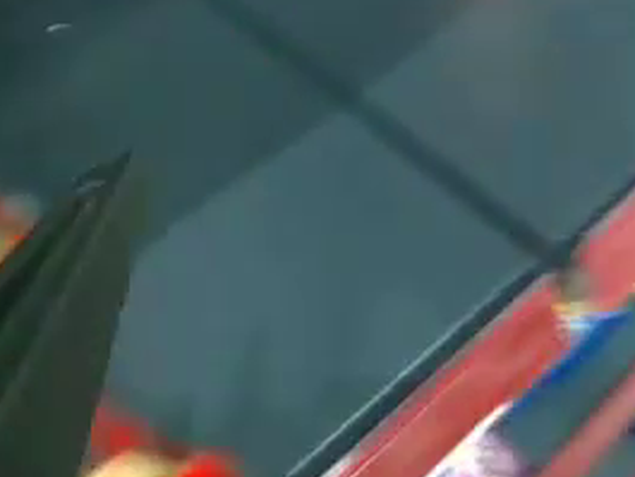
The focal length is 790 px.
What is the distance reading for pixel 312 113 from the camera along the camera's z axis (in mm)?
407

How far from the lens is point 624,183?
351mm

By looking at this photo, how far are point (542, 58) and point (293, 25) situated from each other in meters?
0.139

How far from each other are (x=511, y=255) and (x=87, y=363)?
0.261 metres

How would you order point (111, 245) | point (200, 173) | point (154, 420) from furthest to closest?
point (200, 173) > point (154, 420) > point (111, 245)

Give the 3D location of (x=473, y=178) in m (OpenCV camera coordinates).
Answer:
(0.074, -0.028, 0.368)

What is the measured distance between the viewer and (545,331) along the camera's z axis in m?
0.337

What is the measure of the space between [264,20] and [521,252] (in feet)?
0.678

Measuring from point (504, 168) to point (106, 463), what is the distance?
21.3cm

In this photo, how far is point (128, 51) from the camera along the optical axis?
0.453m

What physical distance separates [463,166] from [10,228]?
0.676 feet

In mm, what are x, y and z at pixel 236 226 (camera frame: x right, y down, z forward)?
(-37, -5, 376)

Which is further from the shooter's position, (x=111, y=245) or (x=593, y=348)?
(x=593, y=348)

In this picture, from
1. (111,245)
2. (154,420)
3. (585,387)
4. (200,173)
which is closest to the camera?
(111,245)

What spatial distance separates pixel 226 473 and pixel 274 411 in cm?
3.0

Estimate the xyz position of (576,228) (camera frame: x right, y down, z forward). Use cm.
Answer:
(11.5, -0.4, 34.4)

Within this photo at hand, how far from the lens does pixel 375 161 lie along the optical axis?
0.384 m

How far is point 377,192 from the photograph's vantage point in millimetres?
373

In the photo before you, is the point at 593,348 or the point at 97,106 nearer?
the point at 97,106

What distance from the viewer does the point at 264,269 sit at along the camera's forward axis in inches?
14.19

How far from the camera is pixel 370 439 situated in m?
0.309

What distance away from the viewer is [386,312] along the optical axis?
0.338 metres

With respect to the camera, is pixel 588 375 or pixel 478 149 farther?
pixel 588 375
